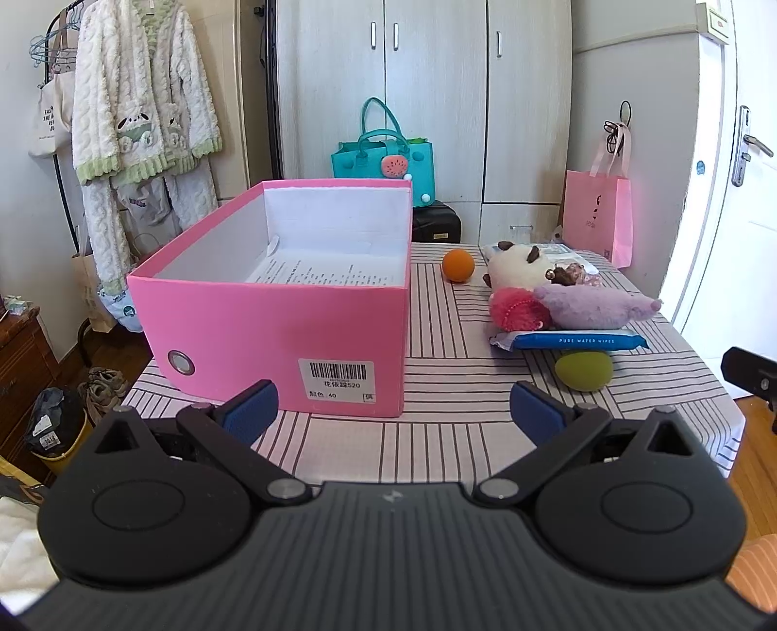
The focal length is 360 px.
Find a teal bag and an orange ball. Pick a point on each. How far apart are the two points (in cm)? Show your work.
Teal bag: pixel (381, 160), depth ≈ 98.7 cm
Orange ball: pixel (458, 266), depth ≈ 42.8 cm
Gap in the image plane ≈ 37.1 cm
Depth gap = 98.7 − 42.8 = 55.9 cm
Straight-line distance = √(gap in the image plane² + depth gap²) = √(37.1² + 55.9²) = 67.1 cm
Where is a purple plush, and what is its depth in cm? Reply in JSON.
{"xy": [593, 308], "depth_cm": 25.9}
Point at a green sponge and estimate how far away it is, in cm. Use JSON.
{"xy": [583, 372], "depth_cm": 26.2}
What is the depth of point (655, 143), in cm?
71.1
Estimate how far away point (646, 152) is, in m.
0.761
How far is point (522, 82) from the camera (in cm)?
105.4
